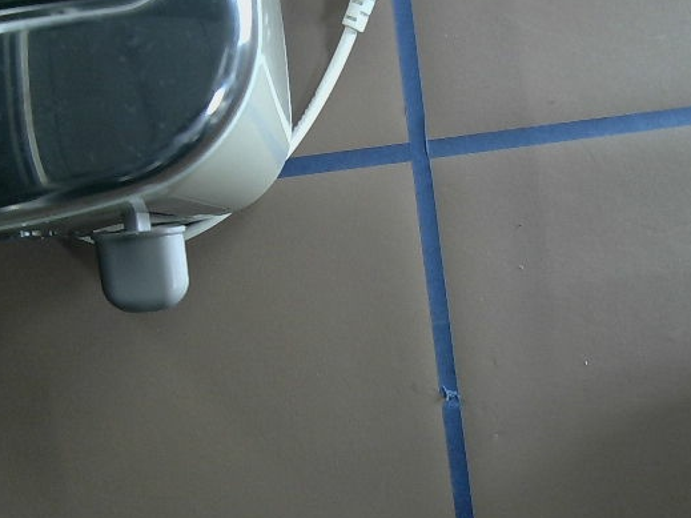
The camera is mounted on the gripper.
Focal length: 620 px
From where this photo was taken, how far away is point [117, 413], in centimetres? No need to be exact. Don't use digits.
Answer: thirty-three centimetres
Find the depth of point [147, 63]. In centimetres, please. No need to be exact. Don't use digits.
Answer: fifteen centimetres
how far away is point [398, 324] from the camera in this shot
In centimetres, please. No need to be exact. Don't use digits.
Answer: thirty-four centimetres
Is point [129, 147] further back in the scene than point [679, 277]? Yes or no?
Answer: no
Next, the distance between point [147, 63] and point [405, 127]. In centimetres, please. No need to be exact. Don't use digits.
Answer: twenty centimetres
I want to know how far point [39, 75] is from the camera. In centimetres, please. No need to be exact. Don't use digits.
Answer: fourteen centimetres
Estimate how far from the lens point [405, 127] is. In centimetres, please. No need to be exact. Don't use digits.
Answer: thirty-three centimetres
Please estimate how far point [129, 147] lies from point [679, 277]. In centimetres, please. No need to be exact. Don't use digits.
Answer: thirty-one centimetres
